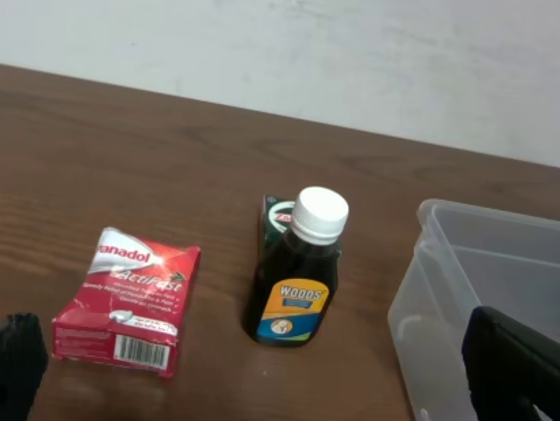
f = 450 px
To make more packing room between the gripper and the white cap at column 320, row 211, which direction should the white cap at column 320, row 211 be pushed, as seen from the camera, right or left? right
Which side of the photo, bottom or top, should a crop start from so that the white cap at column 320, row 211 disappears before the dark bottle at column 292, row 291? top
